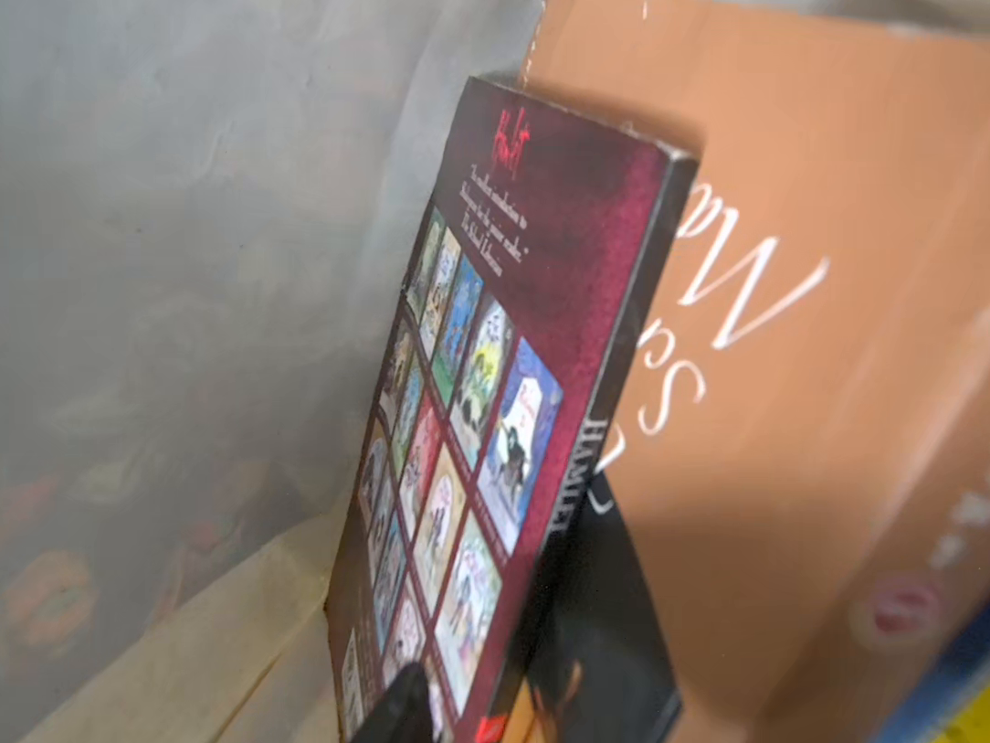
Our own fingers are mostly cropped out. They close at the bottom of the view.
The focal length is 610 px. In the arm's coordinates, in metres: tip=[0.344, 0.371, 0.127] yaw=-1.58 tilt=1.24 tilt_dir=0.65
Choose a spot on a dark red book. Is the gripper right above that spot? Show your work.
Dark red book: pixel (511, 381)
Going straight down, the gripper lands at: (563, 696)
Gap right in the picture: about 0.001 m
Gap up in the picture: about 0.046 m
Picture right, in the arm's axes = (cos(yaw), sin(yaw)) = (cos(-1.58), sin(-1.58)) = (-0.009, -1.000)
Picture up, in the arm's axes = (-sin(yaw), cos(yaw)) = (1.000, -0.009)
Move = gap right * picture right + gap up * picture up = 0.001 * (-0.009, -1.000) + 0.046 * (1.000, -0.009) = (0.046, -0.001) m
New position = tip + move = (0.344, 0.371) + (0.046, -0.001) = (0.390, 0.370) m
Length of the move = sqrt(0.046^2 + (-0.001)^2) = 0.046 m
Lined up (within 0.02 m)? 0.046 >= 0.02, so no
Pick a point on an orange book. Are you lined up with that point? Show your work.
Orange book: pixel (843, 284)
Going straight down, the gripper lands at: (563, 696)
Gap right in the picture: about 0.063 m
Gap up in the picture: about 0.037 m
Picture right, in the arm's axes = (cos(yaw), sin(yaw)) = (cos(-1.58), sin(-1.58)) = (-0.009, -1.000)
Picture up, in the arm's axes = (-sin(yaw), cos(yaw)) = (1.000, -0.009)
Move = gap right * picture right + gap up * picture up = 0.063 * (-0.009, -1.000) + 0.037 * (1.000, -0.009) = (0.036, -0.063) m
New position = tip + move = (0.344, 0.371) + (0.036, -0.063) = (0.380, 0.308) m
Length of the move = sqrt(0.036^2 + (-0.063)^2) = 0.073 m
Lined up (within 0.02 m)? 0.073 >= 0.02, so no
